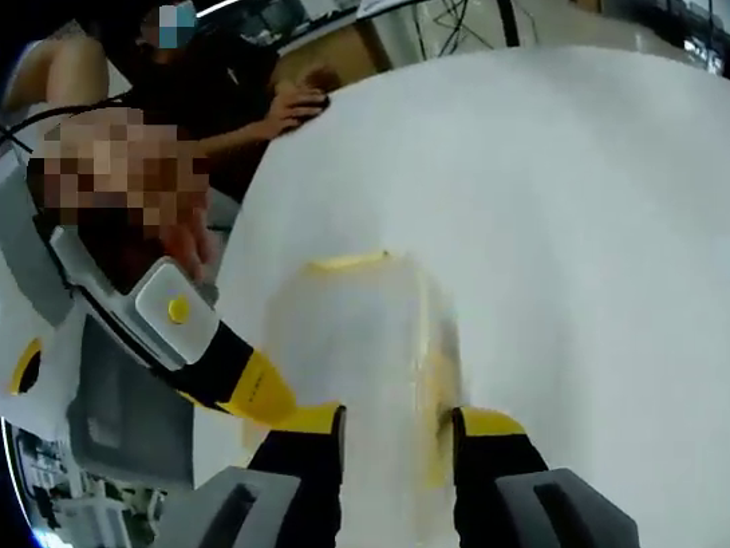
Which is nearest the camera out of the spot at pixel x=486, y=184 and the spot at pixel x=519, y=304?
[1] the spot at pixel x=519, y=304 [2] the spot at pixel x=486, y=184
Answer: 1
Which is nearest the camera out of the spot at pixel x=452, y=90 and the spot at pixel x=620, y=290?
[1] the spot at pixel x=452, y=90 [2] the spot at pixel x=620, y=290
Answer: 2
Which is nearest the camera out of the spot at pixel x=261, y=401 and the spot at pixel x=232, y=474?
[1] the spot at pixel x=261, y=401 [2] the spot at pixel x=232, y=474
Answer: 2
Now find how far the spot at pixel x=519, y=304 is from the spot at pixel x=452, y=90.
[1] 32.1 cm [2] 19.5 cm
Answer: 1
depth of the spot at pixel x=441, y=298
[1] 70.7 cm [2] 20.5 cm [3] 11.0 cm [4] 38.1 cm
Answer: 2
need distance the spot at pixel x=261, y=401 to the spot at pixel x=441, y=298
[1] 9.1 cm [2] 14.8 cm [3] 5.6 cm [4] 3.5 cm
Answer: 2
